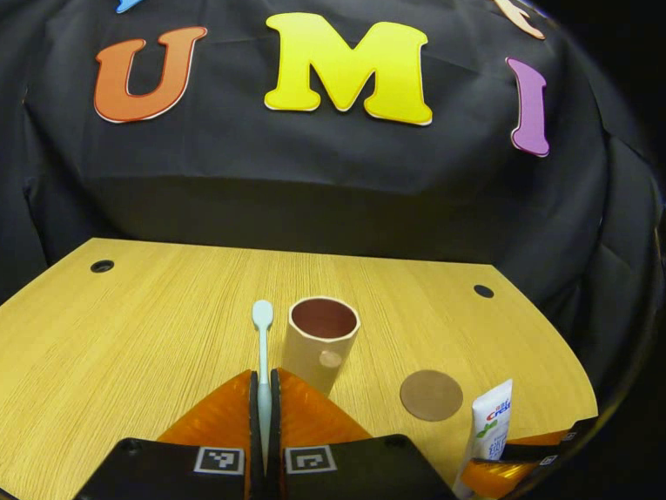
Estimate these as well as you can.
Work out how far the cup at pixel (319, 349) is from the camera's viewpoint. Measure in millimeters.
232 millimeters
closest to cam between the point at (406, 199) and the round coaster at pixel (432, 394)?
the round coaster at pixel (432, 394)
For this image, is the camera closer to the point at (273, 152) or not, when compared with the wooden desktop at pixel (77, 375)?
no
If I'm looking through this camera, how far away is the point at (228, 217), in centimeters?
53.2 centimeters
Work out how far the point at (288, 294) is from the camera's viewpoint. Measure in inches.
17.2 inches
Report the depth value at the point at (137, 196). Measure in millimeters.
477 millimeters
